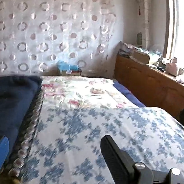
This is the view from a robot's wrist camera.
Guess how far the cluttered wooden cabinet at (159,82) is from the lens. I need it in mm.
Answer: Around 1582 mm
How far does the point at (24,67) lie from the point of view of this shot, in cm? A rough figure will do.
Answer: Around 187 cm
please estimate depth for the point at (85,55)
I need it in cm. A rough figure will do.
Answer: Around 217 cm
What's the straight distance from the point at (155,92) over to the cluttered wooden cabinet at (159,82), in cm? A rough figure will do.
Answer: Around 12 cm
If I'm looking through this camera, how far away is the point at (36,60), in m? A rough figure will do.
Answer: Around 1.91 m
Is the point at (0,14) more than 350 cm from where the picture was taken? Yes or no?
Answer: No
